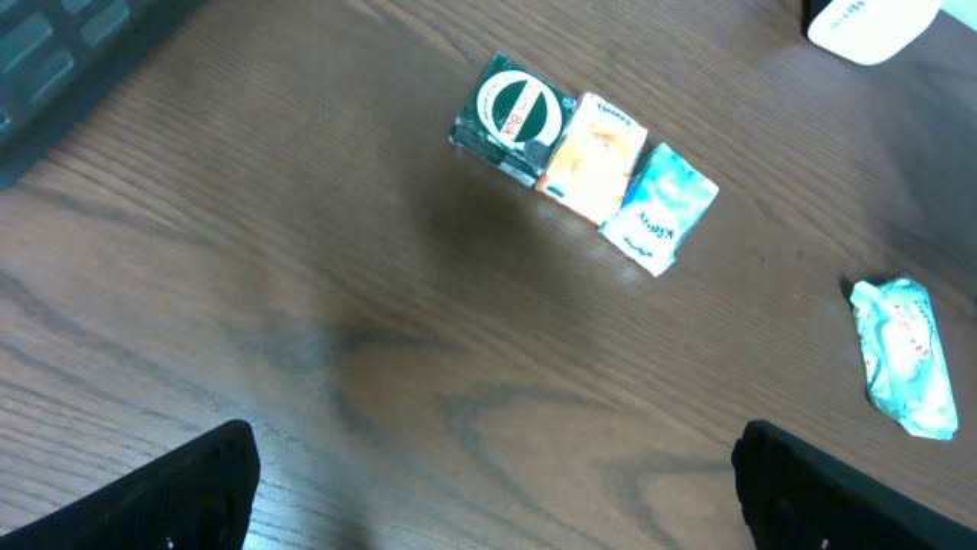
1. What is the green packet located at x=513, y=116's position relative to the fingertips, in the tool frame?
Right: 0.5 inches, up: 1.0 inches, forward: 9.8 inches
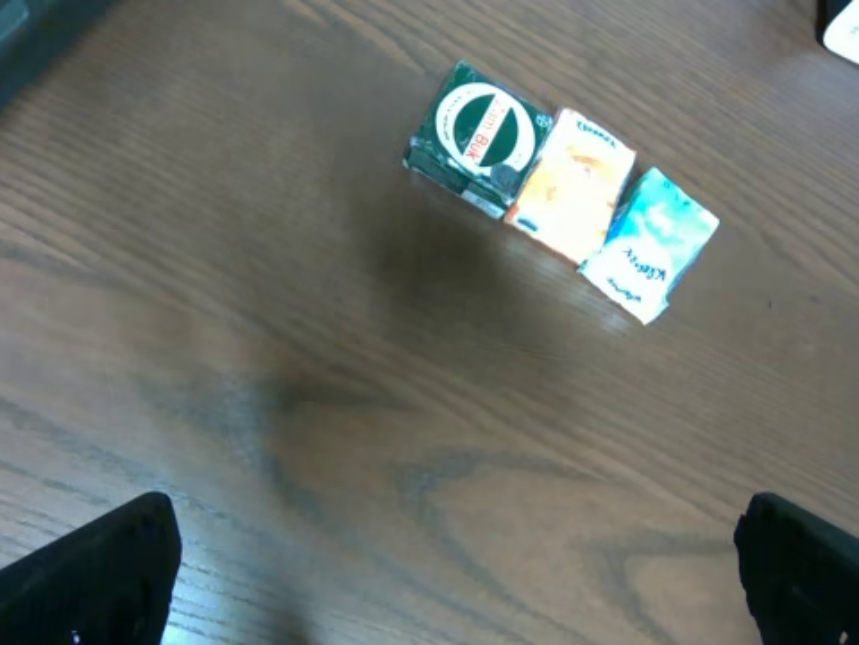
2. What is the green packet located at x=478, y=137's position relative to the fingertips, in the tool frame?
Right: 0.5 inches, up: 1.0 inches, forward: 9.7 inches
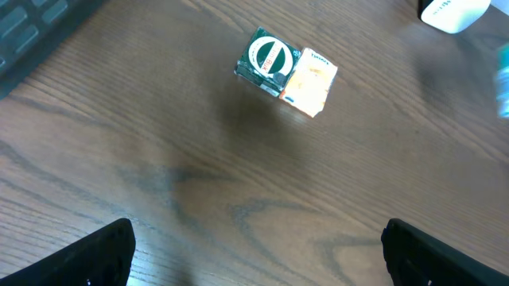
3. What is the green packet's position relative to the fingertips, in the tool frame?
Right: 0.6 inches, up: 1.1 inches, forward: 9.8 inches
